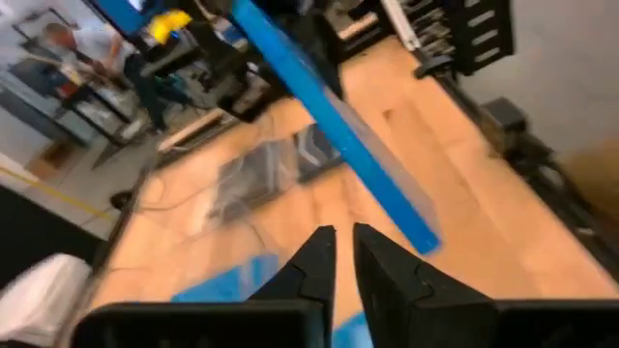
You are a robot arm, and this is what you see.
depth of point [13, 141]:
3.8 m
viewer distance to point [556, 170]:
0.3 m
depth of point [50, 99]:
3.6 m
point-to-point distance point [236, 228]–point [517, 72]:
1.7 m
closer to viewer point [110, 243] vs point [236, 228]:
Point [236, 228]
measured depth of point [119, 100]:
4.1 m
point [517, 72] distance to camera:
1.6 m
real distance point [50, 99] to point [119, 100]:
0.7 m
